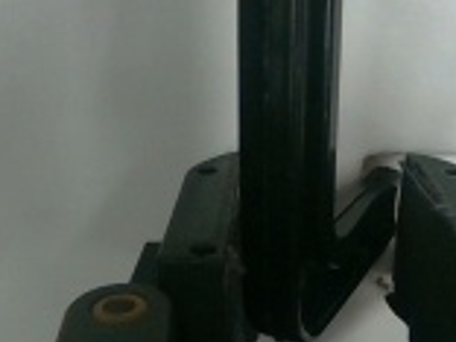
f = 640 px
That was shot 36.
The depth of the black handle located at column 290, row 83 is 7 cm.
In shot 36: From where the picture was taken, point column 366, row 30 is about 10 cm away.
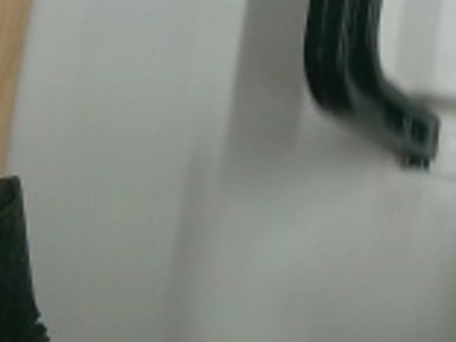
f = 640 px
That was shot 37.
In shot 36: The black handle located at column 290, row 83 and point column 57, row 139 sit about 6 cm from each other.
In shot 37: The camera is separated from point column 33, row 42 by 14 cm.
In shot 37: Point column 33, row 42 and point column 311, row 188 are 7 cm apart.
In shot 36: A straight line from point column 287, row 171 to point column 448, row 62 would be 5 cm long.
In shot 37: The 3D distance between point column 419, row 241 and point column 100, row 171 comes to 7 cm.
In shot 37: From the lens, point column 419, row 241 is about 12 cm away.
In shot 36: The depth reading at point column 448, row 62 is 10 cm.
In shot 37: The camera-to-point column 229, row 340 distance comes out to 13 cm.
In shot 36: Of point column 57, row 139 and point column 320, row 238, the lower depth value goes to point column 320, row 238.
